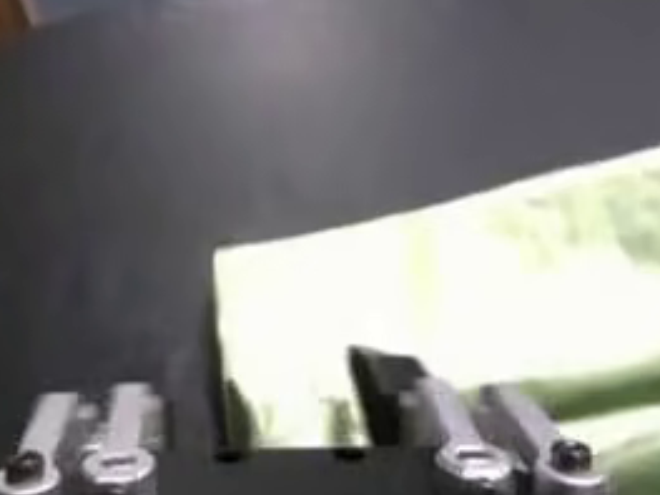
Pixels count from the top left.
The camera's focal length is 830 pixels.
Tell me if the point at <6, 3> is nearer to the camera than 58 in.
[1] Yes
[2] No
1
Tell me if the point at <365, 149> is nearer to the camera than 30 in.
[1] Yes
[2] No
1
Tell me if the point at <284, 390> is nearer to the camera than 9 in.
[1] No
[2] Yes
1
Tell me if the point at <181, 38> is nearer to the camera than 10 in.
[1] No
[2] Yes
1
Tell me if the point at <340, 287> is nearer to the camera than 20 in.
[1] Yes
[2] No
1
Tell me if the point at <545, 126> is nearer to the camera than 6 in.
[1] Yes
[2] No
2
